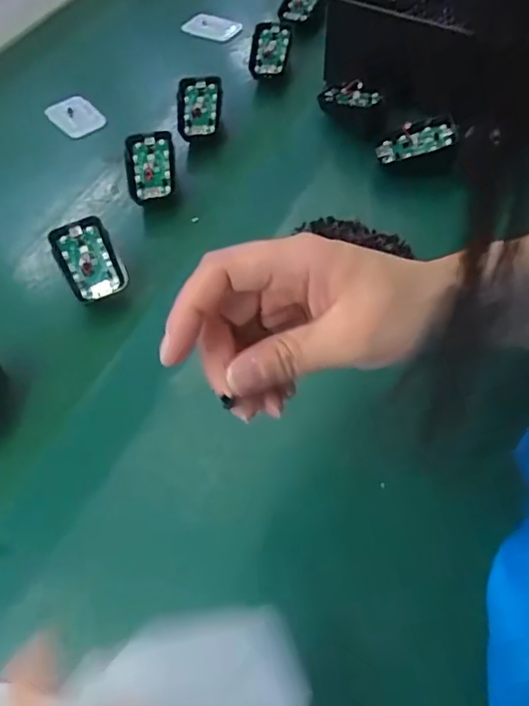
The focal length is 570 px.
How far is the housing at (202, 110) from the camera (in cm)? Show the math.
Opposite edges: (193, 77), (193, 144)
True size ≈ 6.7 cm
Size in the image = 144 - 77 = 67 px
Distance = focal length × true size / size in the image = 570 × 6.7 / 67 = 57.0 cm
